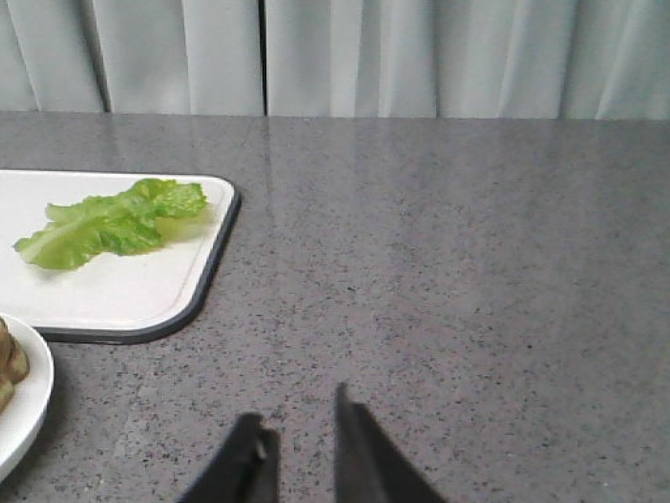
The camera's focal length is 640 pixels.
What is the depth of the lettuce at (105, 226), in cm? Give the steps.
True size ≈ 14.9 cm
Endpoints: (15, 250), (205, 200)
Size in pixels = √((205 - 15)² + (250 - 200)²) = 196 px
Depth = focal length · true size / size in pixels = 640 · 14.9 / 196 = 48.7 cm
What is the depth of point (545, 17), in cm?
67.9
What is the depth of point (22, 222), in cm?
54.6
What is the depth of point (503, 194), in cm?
58.7
